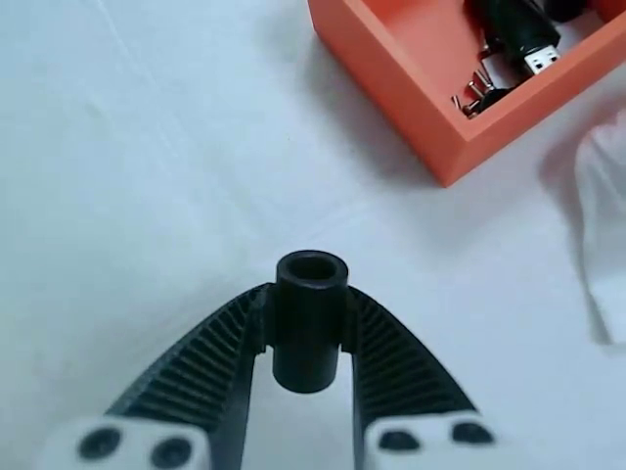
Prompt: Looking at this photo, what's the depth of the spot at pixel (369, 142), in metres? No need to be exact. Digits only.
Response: 0.20

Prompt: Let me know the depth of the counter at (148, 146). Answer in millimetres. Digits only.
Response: 216

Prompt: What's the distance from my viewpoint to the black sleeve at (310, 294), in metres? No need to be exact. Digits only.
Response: 0.12

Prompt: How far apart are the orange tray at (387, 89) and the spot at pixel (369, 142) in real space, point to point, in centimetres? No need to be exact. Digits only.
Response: 3

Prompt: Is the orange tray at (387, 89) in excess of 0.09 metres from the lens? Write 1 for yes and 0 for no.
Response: 1

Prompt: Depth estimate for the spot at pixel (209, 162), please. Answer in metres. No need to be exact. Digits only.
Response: 0.21

